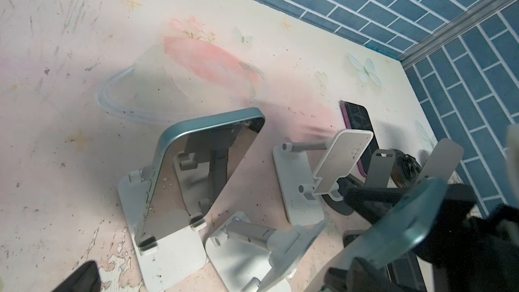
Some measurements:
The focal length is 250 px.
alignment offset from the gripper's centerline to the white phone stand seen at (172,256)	4.9 cm to the left and 14.0 cm down
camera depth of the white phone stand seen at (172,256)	25.7 cm
